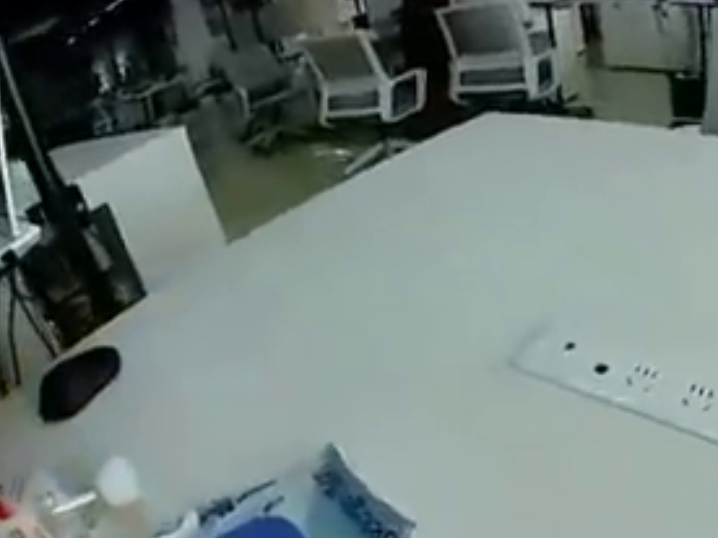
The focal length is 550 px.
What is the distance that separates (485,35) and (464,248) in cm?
248.9

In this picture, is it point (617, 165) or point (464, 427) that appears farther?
point (617, 165)

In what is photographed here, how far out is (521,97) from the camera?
8.651 ft

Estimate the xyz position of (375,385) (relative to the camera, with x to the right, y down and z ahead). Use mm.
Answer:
(12, 84, 387)

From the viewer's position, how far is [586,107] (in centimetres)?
335.6

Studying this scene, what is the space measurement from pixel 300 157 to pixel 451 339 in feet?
12.700

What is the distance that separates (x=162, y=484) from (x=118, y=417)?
0.116 metres

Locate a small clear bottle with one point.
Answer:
[50, 510]

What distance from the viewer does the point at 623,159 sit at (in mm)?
670

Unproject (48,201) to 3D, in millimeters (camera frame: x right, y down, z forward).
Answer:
(-415, -103, 646)

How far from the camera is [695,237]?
1.507 feet

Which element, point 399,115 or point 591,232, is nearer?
point 591,232

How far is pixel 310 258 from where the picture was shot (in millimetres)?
608

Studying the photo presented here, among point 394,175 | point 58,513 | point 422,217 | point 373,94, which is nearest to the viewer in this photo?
point 58,513

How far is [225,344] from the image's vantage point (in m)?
0.492

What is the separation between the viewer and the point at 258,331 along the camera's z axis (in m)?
0.497

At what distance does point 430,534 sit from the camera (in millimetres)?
265

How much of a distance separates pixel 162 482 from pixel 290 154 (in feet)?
13.601
